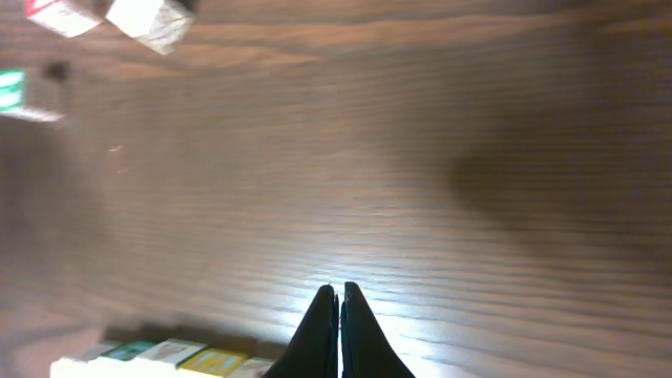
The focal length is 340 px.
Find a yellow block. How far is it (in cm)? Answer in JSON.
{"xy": [213, 362], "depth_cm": 20.1}
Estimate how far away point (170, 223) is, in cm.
23.1
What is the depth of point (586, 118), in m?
0.16
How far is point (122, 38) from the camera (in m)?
0.25
